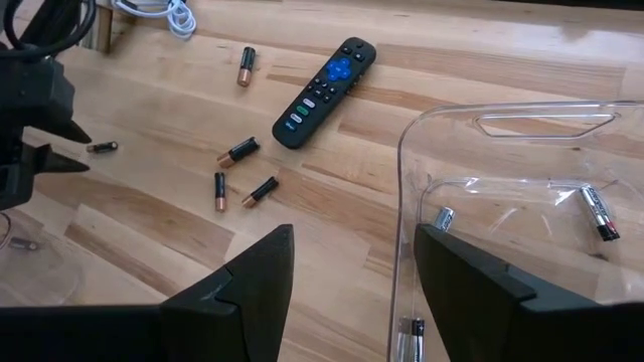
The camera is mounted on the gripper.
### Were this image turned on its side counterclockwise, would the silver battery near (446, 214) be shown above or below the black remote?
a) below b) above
b

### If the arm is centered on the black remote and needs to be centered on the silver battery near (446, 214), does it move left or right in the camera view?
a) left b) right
b

